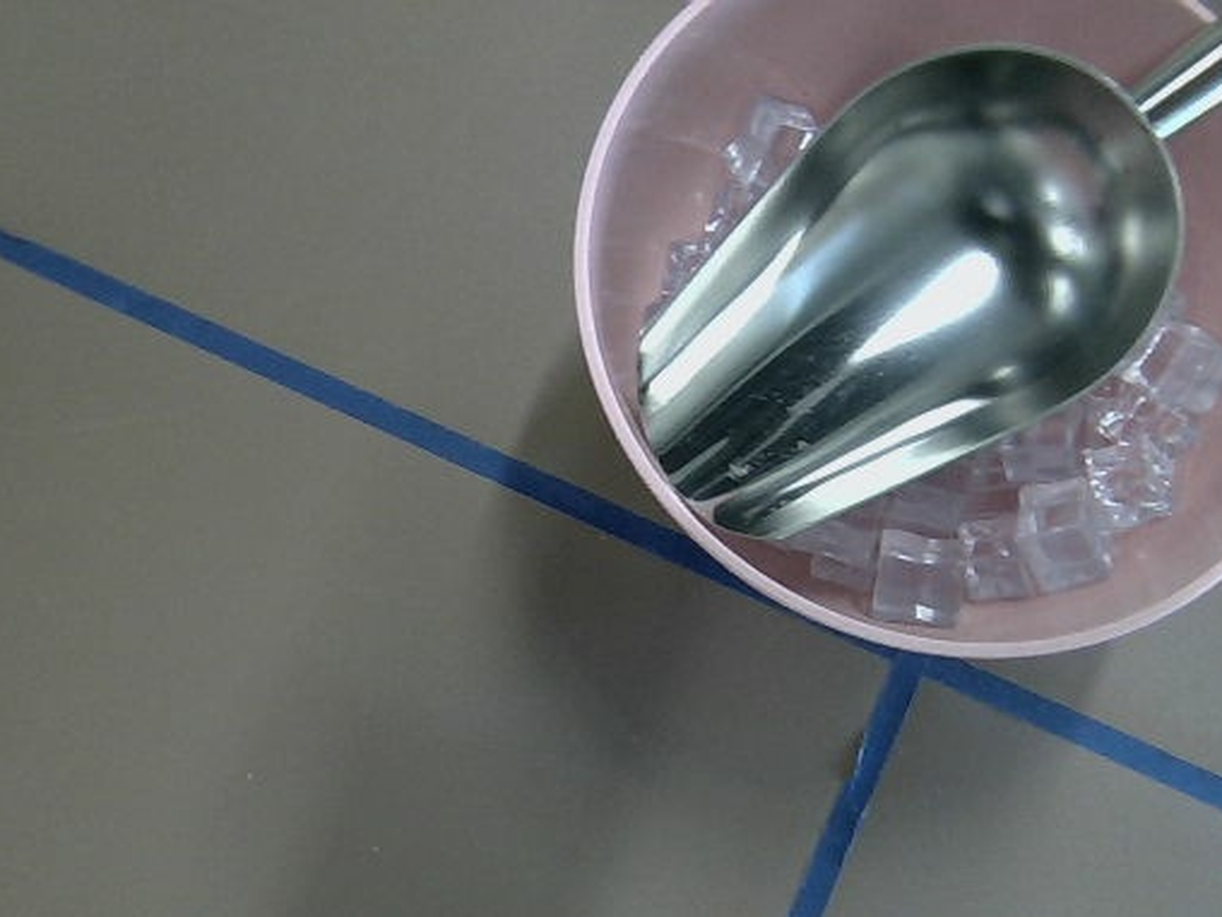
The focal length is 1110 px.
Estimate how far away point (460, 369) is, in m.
0.374
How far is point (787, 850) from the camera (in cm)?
35.4
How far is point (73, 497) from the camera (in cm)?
36.5
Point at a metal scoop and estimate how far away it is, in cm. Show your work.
Pixel: (965, 251)
Edges: (861, 98), (1129, 347)
Span in pixels = √((1129 - 861)² + (347 - 98)²) = 366 px
Real span ≈ 9.7 cm
Depth = focal length · real span / span in pixels = 1110 · 9.7 / 366 = 29.4 cm
